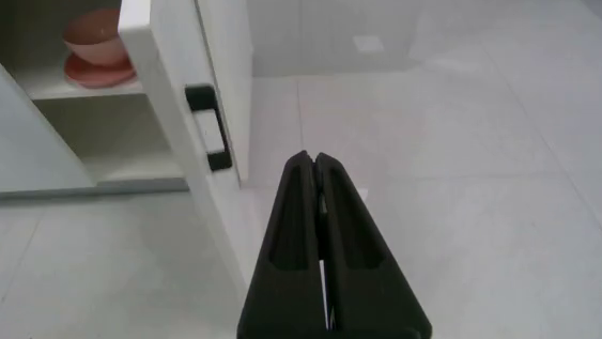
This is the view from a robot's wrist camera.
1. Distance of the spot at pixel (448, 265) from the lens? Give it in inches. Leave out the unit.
34.8
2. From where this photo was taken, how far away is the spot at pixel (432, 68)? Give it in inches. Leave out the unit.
54.0
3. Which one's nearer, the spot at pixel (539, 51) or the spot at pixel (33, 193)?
spot at pixel (33, 193)
